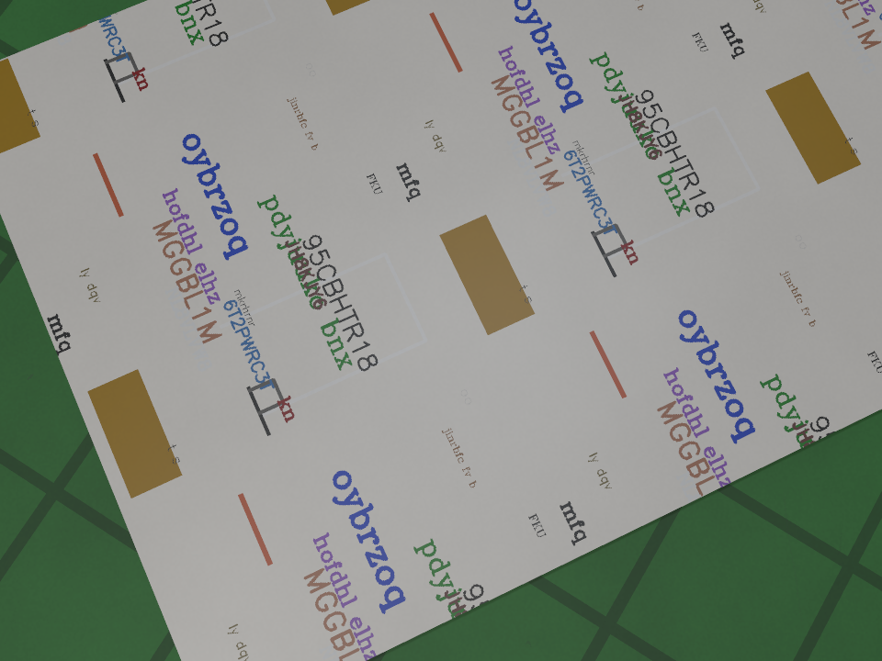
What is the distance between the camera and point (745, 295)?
22.9 cm

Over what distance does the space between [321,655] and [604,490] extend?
0.070 meters

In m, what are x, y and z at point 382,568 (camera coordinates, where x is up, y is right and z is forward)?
(-0.051, -0.013, 0.216)

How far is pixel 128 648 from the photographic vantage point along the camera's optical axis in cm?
22.2

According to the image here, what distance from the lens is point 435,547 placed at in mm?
217

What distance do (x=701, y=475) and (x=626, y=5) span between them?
0.114 meters

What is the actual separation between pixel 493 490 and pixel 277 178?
0.087 metres

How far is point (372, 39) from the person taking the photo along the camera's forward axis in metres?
0.239

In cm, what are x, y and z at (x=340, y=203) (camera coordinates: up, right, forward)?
(2.9, -2.3, 23.1)

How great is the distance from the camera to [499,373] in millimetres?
224

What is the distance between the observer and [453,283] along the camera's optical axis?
228mm

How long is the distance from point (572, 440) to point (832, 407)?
5.9 centimetres

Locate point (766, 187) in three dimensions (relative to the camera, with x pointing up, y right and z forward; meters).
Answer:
(0.033, 0.076, 0.234)

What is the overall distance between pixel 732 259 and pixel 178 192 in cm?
12.9

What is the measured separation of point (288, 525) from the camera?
21.7 cm

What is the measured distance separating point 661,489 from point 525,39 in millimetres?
110

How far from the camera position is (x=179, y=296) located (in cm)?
22.6

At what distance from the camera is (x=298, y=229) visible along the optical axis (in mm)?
229
